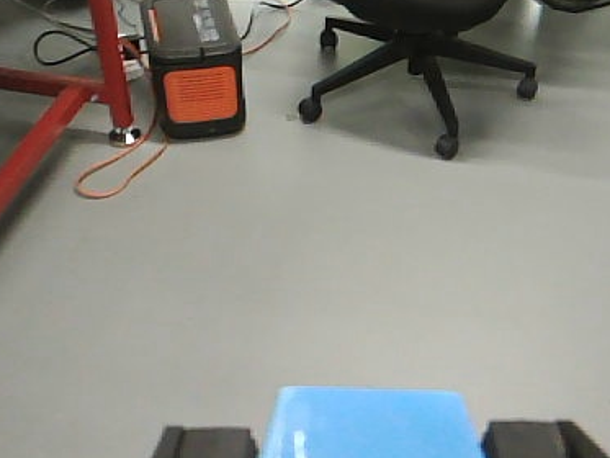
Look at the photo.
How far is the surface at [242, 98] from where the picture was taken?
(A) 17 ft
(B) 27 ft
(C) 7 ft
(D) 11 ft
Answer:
C
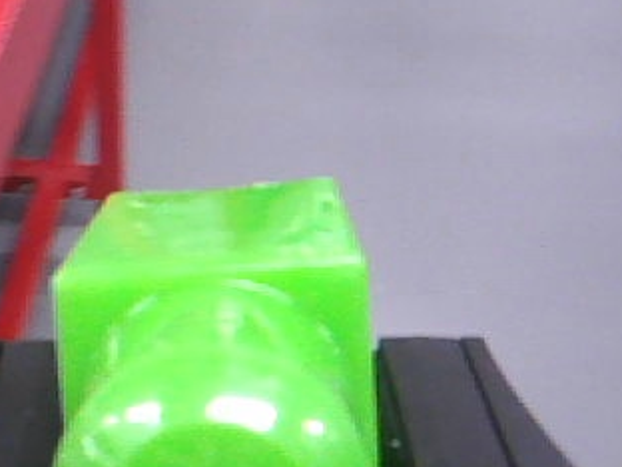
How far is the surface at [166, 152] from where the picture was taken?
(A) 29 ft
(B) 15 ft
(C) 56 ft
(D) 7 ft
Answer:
D
